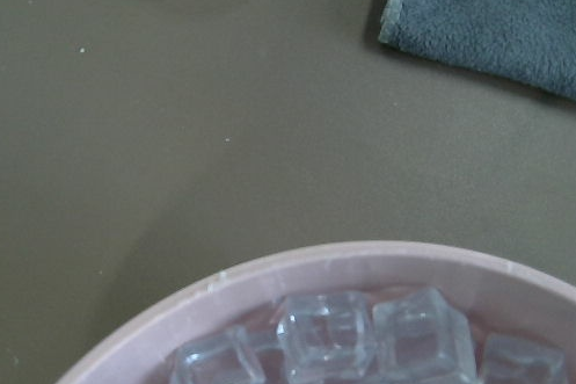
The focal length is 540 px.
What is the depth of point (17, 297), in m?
0.22
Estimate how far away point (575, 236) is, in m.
0.23
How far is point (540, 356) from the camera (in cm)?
15.0
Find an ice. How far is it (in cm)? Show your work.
Position in the image: (323, 331)
Endpoints: (280, 342), (372, 333)
Apparent size = sqrt((372 - 280)**2 + (342 - 333)**2) = 92 px
True size ~ 2.6 cm
Distance = focal length * true size / apparent size = 540 * 2.6 / 92 = 15.3 cm
